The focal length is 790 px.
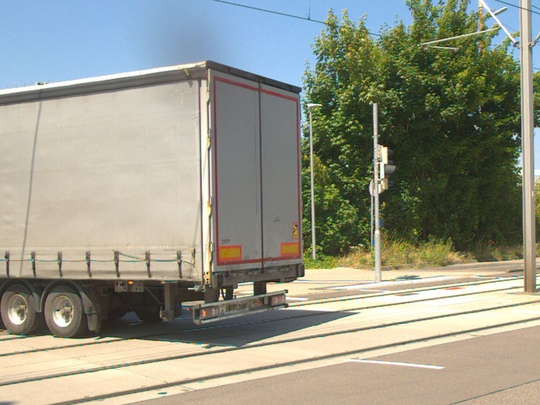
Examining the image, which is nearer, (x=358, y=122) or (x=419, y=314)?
(x=419, y=314)

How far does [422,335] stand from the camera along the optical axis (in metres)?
11.4

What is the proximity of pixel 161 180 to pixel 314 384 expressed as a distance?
4.16m

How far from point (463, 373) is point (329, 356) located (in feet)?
7.14

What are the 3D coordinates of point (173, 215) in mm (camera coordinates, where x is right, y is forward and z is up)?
(-1330, 11016, -179)

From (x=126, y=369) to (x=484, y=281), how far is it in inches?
501

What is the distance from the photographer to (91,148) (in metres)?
11.9

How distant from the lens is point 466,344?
10.1 m

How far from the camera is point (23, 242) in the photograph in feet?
41.4

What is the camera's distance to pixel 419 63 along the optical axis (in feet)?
94.6

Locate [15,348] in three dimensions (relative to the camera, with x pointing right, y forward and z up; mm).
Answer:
(-3572, 11383, -1974)

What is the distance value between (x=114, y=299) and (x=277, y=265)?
8.37 feet

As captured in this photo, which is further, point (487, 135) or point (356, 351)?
point (487, 135)

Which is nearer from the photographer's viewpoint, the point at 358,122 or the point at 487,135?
the point at 358,122

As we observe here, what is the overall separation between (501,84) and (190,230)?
2404 cm

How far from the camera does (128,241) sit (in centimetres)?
1134

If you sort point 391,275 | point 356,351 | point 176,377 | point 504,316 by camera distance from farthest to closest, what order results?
1. point 391,275
2. point 504,316
3. point 356,351
4. point 176,377

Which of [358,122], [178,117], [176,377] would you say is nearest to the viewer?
[176,377]

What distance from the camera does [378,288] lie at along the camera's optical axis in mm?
18717

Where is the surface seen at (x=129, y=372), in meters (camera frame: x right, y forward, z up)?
(-1.63, 9.27, -1.89)

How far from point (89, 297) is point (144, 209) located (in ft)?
5.71

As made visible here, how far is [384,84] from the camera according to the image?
30.2m

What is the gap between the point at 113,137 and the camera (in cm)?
1162
